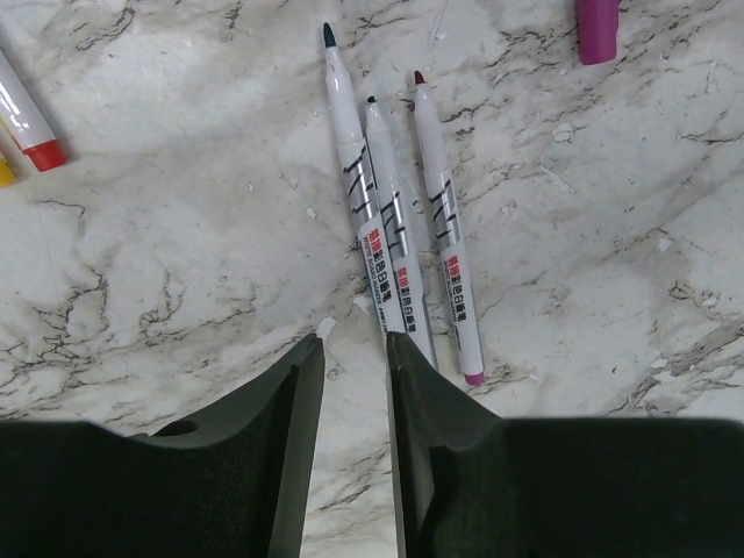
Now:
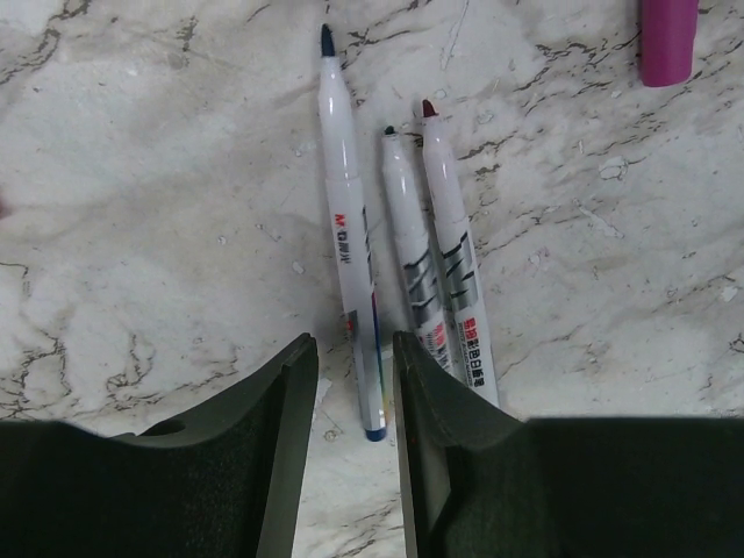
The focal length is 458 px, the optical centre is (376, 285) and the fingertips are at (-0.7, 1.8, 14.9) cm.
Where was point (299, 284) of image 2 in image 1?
[312, 228]
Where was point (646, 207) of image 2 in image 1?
[592, 166]
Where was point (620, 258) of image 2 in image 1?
[574, 210]
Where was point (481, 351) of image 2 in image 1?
[463, 287]
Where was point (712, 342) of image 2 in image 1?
[654, 289]
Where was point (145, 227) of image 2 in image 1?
[187, 174]
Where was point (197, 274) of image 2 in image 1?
[226, 217]
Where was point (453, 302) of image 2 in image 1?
[439, 243]
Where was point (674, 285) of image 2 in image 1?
[620, 235]
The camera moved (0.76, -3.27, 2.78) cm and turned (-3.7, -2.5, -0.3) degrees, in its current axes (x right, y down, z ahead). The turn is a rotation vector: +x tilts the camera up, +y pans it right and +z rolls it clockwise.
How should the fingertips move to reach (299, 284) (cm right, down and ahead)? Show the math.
Match in image 1: (312, 228)
Lens distortion: small
Without the rotation = (312, 228) rotated by (3.7, 2.5, 0.3) degrees = (332, 198)
Disparity in y = 198 − 284 = -86 px
Pixels from centre = 198 − 285 = -87 px
Depth = (focal length × move down − pixels from centre × move ahead) ÷ disparity = (458 × (-3.27) − (-87) × 2.78) ÷ (-86) = (-1497.66 − (-241.86)) ÷ (-86) = -1255.8 ÷ (-86) = 14.6 cm
Right of the camera = (x − centre x) × depth ÷ focal length = (299 − 376) × 14.6 ÷ 458 = -2.5 cm
Down from the camera = (y − centre y) × depth ÷ focal length = (284 − 285) × 14.6 ÷ 458 = 0.0 cm
Offset = (right, down, depth) − fingertips = (-2.5, 0.0, 14.6) − (-0.7, 1.8, 14.9) = (-1.8, -1.8, -0.3) cm
If I closed now, would that point be between the fingertips? maybe
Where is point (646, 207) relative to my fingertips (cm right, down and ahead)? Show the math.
Match in image 1: (592, 166)
Lens distortion: small
Without the rotation = (592, 166) rotated by (3.7, 2.5, 0.3) degrees = (622, 132)
Disparity in y = 132 − 207 = -75 px
Pixels from centre = 132 − 285 = -153 px
Depth = (focal length × move down − pixels from centre × move ahead) ÷ disparity = (458 × (-3.27) − (-153) × 2.78) ÷ (-75) = (-1497.66 − (-425.34)) ÷ (-75) = -1072.32 ÷ (-75) = 14.3 cm
Right of the camera = (x − centre x) × depth ÷ focal length = (646 − 376) × 14.3 ÷ 458 = 8.4 cm
Down from the camera = (y − centre y) × depth ÷ focal length = (207 − 285) × 14.3 ÷ 458 = -2.4 cm
Offset = (right, down, depth) − fingertips = (8.4, -2.4, 14.3) − (-0.7, 1.8, 14.9) = (9.1, -4.2, -0.6) cm
If I closed now, would that point be between the fingertips? no
